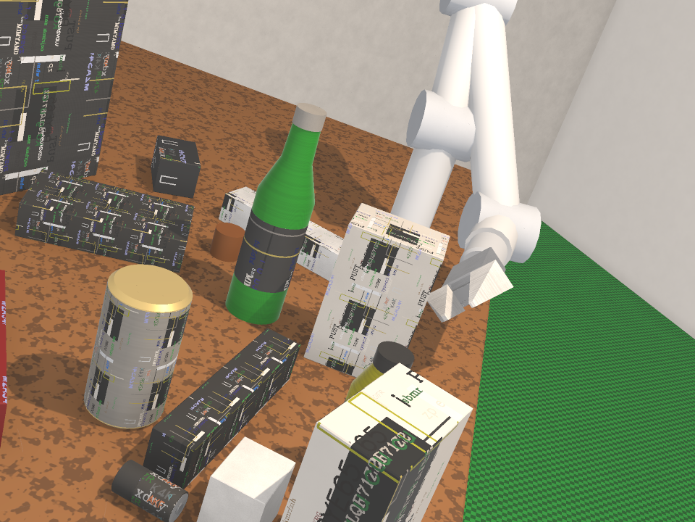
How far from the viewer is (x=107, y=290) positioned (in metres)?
0.641

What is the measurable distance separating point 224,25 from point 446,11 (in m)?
2.283

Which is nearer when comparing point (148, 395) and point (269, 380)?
point (148, 395)

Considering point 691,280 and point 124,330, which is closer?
point 124,330

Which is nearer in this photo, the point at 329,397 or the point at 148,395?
the point at 148,395

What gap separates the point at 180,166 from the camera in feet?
3.523

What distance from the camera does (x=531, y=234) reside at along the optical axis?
0.994 meters

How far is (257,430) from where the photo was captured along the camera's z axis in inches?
28.81

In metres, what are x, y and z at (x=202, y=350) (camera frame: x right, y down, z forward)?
(-0.140, 0.086, 0.811)

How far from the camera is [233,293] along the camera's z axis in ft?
2.880

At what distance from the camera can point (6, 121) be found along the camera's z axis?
2.988 feet

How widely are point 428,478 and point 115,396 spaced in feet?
0.866

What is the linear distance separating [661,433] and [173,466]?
2.557 m

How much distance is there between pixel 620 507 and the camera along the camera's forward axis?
2418 mm

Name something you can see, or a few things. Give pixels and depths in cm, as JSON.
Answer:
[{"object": "bottle", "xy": [277, 225], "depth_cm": 82.9}]

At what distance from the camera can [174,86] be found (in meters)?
1.477

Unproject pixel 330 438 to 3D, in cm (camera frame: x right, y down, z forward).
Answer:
(-1.0, 10.5, 49.6)

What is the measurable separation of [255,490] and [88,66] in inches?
23.39
